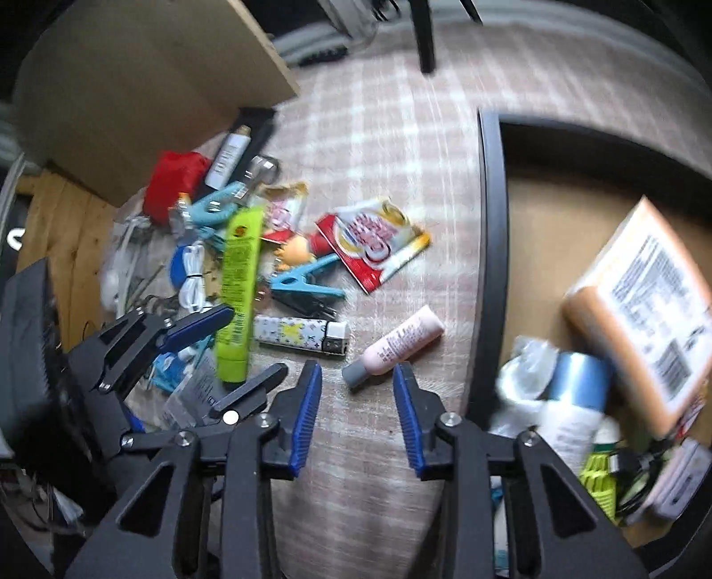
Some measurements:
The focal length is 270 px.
Query: What is the direct line distance between the point at 508,110 and the point at 577,217 (m)? Digits only.
Result: 0.103
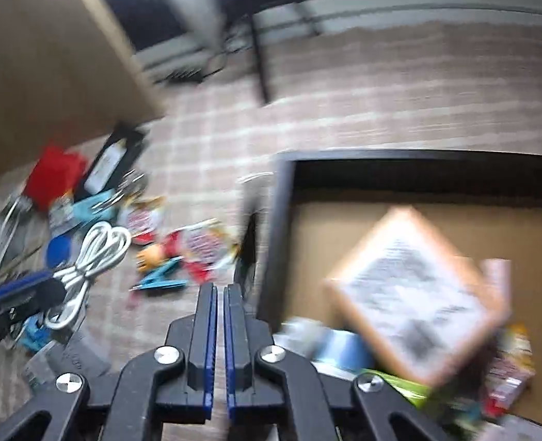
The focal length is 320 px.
Query: What is the direct line distance between the point at 469,305 and the point at 397,147 (m)? Digits only.
Result: 0.171
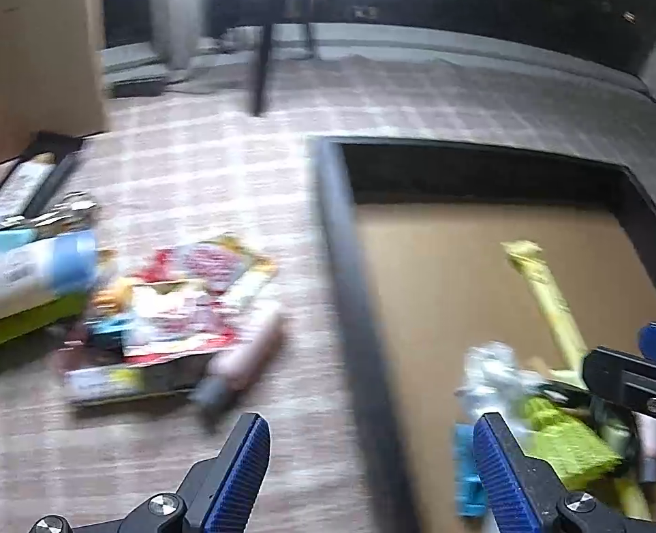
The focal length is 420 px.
Query: What is the direct line distance between the point at 583,24 and the point at 263,263 (m)? Digits only.
Result: 0.651
